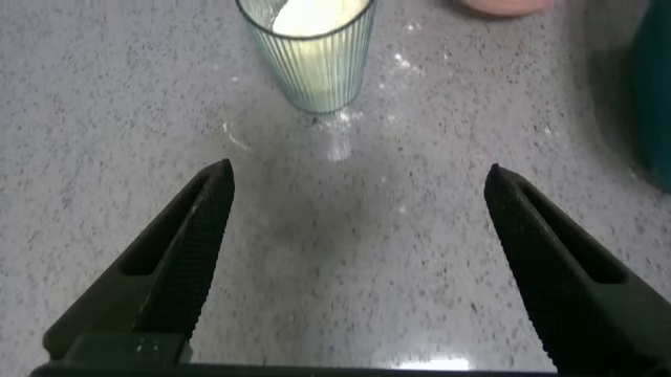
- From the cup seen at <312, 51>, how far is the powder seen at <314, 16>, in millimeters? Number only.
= 58
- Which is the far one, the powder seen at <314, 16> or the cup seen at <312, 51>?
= powder
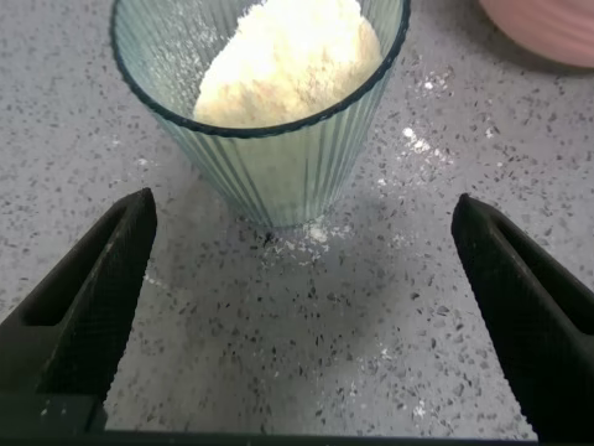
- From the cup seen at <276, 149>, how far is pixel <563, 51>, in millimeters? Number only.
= 166
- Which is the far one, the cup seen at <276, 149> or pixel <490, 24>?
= pixel <490, 24>
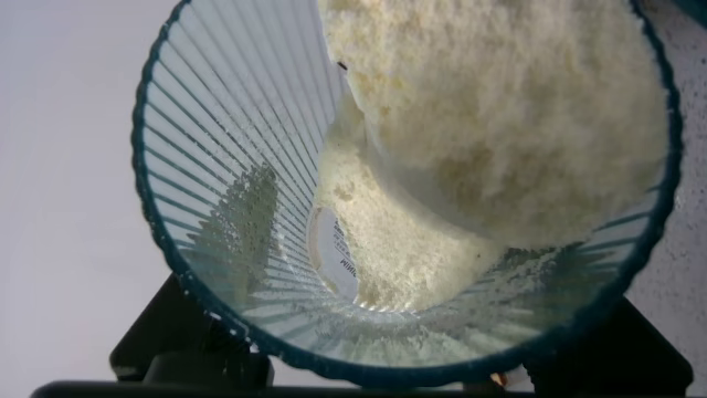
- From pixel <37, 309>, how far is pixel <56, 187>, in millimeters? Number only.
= 182
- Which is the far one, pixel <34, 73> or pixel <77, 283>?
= pixel <77, 283>
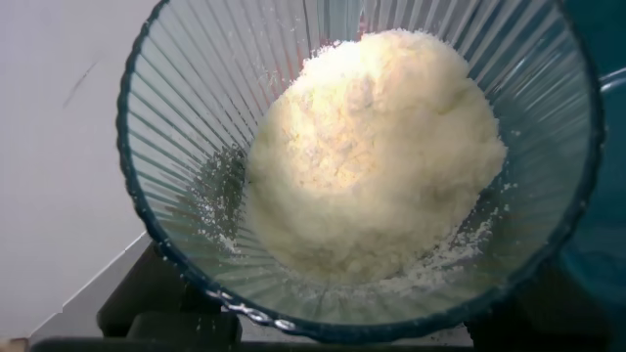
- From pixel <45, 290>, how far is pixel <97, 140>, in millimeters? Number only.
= 524
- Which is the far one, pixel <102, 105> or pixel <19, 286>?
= pixel <19, 286>
